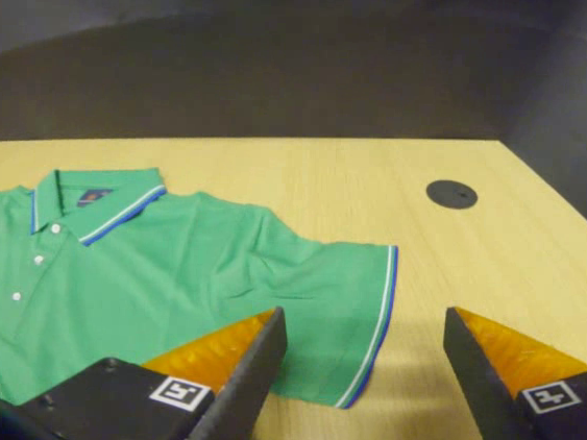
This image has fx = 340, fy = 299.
For this image, determine the depth of point (x=510, y=165). [centimeters] Answer in a sentence.
Answer: Measured from the camera, point (x=510, y=165) is 34.3 centimeters away.
What's the as-the-crow-flies distance from point (x=146, y=81) to point (x=436, y=405) in centimeters? Answer in a sentence.
Answer: Measured point to point, point (x=146, y=81) and point (x=436, y=405) are 46.2 centimeters apart.
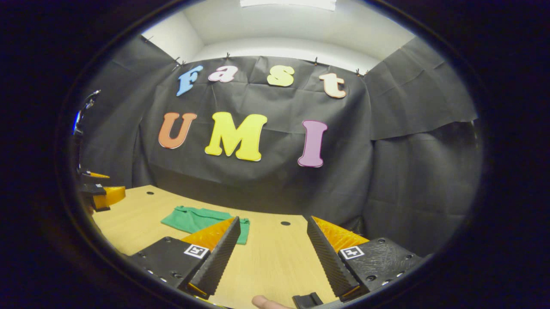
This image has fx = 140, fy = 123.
For this image, determine the depth of point (x=350, y=135). [centimeters] Answer in a sentence.
Answer: Measured from the camera, point (x=350, y=135) is 78.9 centimeters away.
What's the as-the-crow-flies distance from point (x=336, y=188) to point (x=301, y=212) in centimeters? Answer in a sentence.
Answer: Measured point to point, point (x=336, y=188) and point (x=301, y=212) are 28.2 centimeters apart.
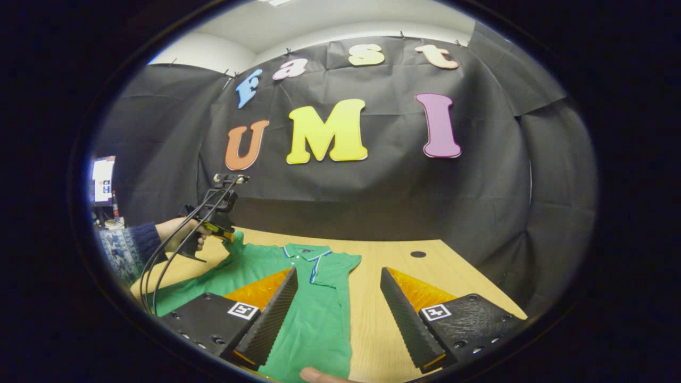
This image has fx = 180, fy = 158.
For this image, determine the depth of point (x=379, y=189). [centimeters] Answer in a sentence.
Answer: Measured from the camera, point (x=379, y=189) is 61.3 centimeters away.
What's the as-the-crow-flies distance from point (x=348, y=191) to point (x=365, y=250) in centimeters? Answer in a sentence.
Answer: Measured point to point, point (x=348, y=191) and point (x=365, y=250) are 25.4 centimeters apart.
